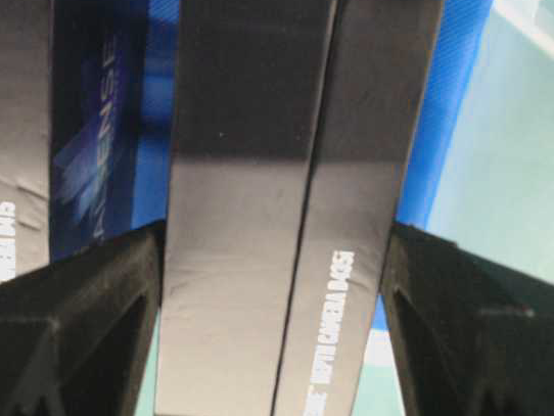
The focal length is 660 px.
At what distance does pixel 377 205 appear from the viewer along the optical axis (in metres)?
0.150

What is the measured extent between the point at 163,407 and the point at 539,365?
0.380 ft

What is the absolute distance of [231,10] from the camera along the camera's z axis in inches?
5.20

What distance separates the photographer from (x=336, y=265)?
15.6 cm

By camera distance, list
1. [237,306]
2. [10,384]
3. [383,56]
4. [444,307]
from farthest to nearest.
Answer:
[237,306] → [383,56] → [444,307] → [10,384]

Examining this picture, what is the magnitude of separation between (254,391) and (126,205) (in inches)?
4.19

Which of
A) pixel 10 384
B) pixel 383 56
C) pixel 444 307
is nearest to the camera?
pixel 10 384

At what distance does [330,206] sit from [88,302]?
0.201 ft

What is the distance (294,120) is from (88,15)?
0.061 meters

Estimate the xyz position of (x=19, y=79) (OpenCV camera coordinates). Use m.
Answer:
(-0.055, -0.028, 0.142)

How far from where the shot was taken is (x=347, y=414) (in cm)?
17.6

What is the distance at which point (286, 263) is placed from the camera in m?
0.157

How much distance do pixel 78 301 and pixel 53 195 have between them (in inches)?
2.25

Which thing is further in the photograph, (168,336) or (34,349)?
(168,336)

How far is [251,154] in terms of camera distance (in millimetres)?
146

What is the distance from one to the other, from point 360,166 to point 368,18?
0.103 ft

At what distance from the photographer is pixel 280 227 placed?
15.3 cm

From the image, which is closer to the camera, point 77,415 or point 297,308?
point 77,415

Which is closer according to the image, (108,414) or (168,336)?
(108,414)

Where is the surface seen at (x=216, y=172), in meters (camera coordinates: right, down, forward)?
(-0.014, -0.008, 0.148)

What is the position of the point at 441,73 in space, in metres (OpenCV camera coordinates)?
(0.054, -0.044, 0.217)

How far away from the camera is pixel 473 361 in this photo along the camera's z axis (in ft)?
0.326

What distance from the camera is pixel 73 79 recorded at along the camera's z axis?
15.7cm
